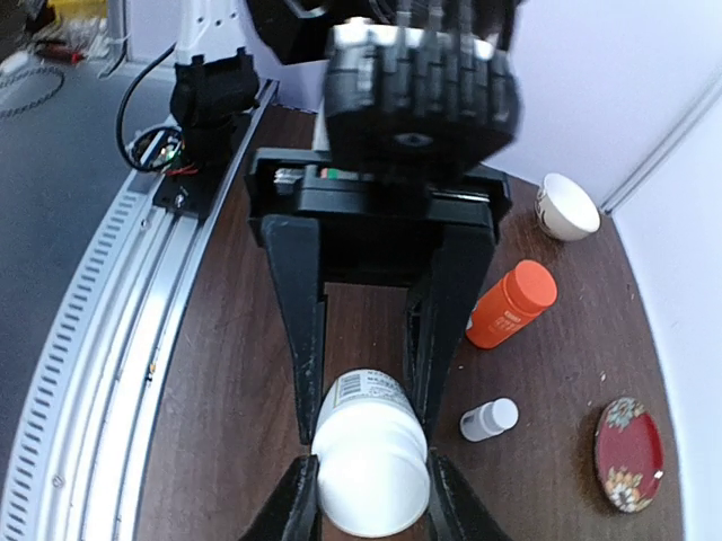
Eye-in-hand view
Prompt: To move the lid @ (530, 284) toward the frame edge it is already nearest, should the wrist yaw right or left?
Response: left

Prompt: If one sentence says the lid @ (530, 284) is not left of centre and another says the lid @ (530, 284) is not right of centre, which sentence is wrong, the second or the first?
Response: the second

